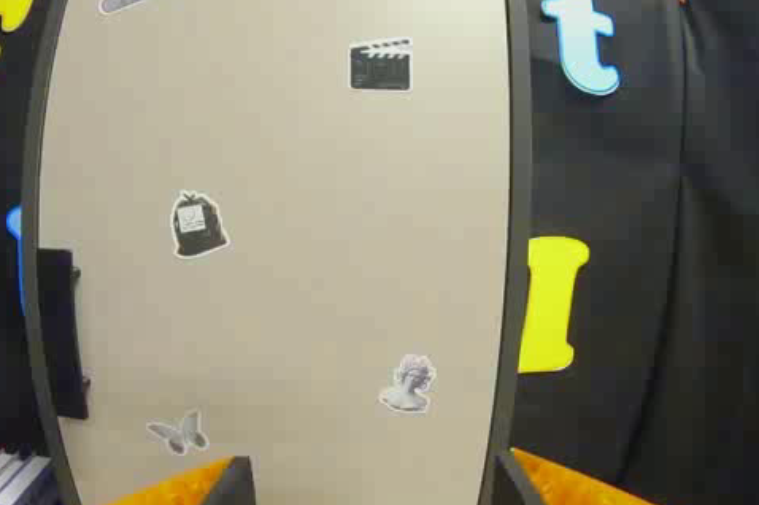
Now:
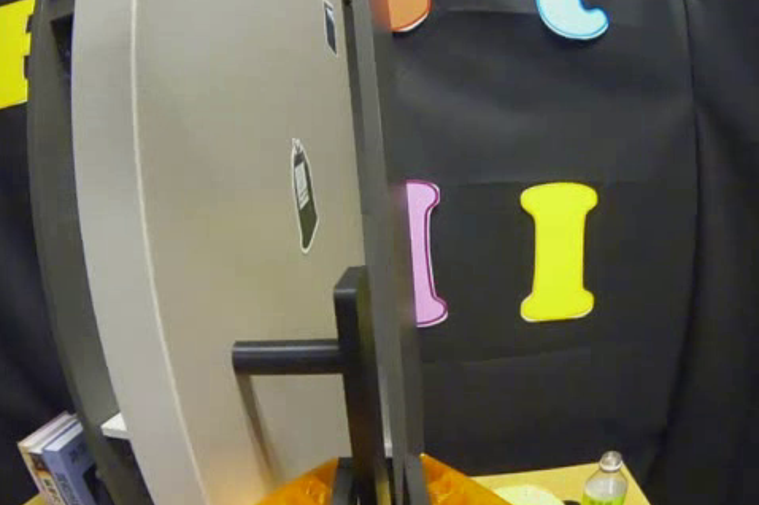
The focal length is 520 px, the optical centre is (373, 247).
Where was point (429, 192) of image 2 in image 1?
hidden
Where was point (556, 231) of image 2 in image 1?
[549, 284]
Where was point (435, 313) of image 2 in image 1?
hidden
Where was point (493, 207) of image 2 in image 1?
hidden
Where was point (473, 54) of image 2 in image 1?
hidden
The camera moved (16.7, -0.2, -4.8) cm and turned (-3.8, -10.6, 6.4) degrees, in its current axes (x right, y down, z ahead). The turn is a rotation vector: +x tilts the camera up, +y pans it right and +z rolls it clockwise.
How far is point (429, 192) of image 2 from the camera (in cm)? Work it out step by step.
Same point in image 1: hidden, so can't triangulate
Depth by eye ≈ 95.5 cm
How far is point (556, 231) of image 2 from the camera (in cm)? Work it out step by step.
Same point in image 1: (549, 284)
Lens distortion: too large to triangulate
Depth by eye ≈ 96.4 cm
